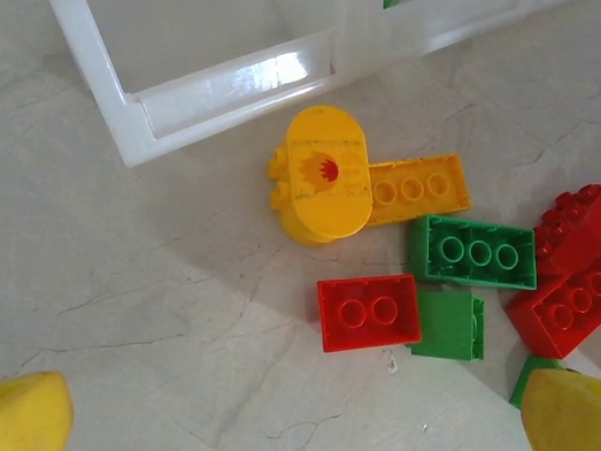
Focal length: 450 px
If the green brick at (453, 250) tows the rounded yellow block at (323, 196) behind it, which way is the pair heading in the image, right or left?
Right

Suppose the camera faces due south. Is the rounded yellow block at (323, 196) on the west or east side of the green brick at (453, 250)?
East

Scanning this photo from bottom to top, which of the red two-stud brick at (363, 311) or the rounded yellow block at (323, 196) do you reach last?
The rounded yellow block

